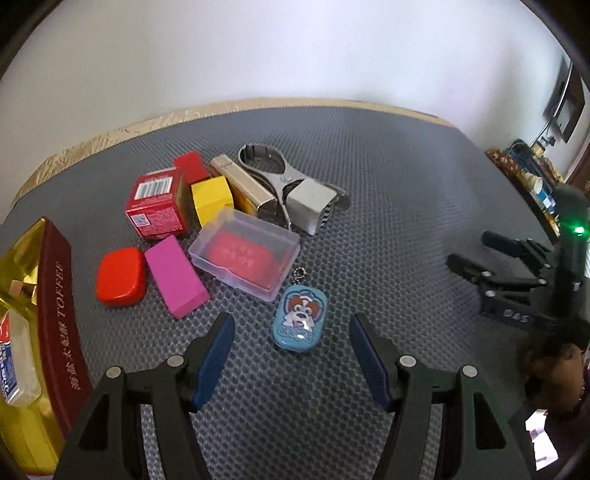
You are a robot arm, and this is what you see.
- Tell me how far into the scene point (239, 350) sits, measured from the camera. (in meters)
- about 0.14 meters
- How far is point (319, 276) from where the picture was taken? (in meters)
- about 0.18 meters
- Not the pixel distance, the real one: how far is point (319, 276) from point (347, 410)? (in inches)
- about 4 inches
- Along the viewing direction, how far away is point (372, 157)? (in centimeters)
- about 27 centimeters
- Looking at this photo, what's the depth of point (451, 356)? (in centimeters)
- about 15 centimeters
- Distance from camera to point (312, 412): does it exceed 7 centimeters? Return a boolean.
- true
